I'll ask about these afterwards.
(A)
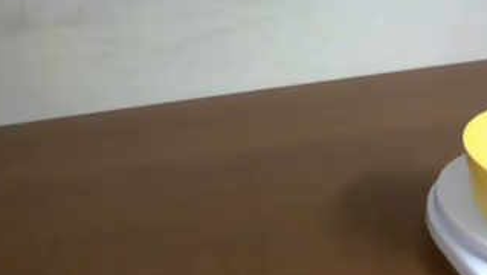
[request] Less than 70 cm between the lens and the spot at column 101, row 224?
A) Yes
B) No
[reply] A
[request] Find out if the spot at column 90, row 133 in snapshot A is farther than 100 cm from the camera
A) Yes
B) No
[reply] B
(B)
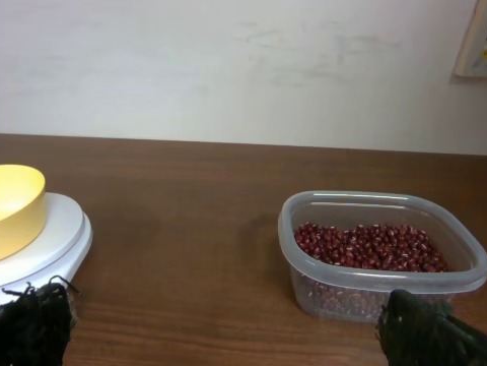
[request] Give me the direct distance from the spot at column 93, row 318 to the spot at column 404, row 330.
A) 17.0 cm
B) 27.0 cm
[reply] B
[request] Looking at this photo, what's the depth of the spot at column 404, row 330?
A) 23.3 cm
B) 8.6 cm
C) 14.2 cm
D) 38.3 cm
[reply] B
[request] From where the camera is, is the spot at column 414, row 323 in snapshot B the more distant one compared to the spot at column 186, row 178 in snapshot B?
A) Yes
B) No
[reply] B
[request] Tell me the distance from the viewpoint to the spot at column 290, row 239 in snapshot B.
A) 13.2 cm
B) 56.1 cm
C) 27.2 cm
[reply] C
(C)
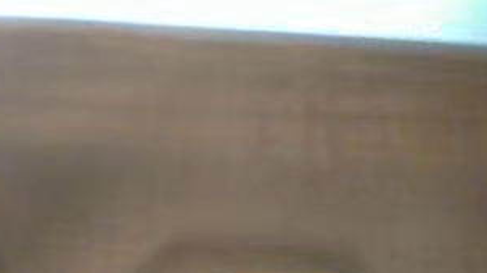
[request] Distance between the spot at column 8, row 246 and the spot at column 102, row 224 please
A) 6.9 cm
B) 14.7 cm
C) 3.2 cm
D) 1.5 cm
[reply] A
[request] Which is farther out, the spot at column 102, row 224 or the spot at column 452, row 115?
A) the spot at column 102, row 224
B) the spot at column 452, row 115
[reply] B
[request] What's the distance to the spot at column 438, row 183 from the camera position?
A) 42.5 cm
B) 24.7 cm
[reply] A
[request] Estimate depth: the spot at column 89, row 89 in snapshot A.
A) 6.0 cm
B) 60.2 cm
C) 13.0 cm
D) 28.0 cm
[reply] B
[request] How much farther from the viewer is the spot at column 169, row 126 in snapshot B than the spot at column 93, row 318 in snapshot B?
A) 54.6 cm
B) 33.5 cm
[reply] B
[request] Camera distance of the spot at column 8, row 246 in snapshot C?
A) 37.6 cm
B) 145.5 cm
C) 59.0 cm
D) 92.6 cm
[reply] A
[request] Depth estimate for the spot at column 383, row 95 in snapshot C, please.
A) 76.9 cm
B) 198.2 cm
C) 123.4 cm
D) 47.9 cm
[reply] D
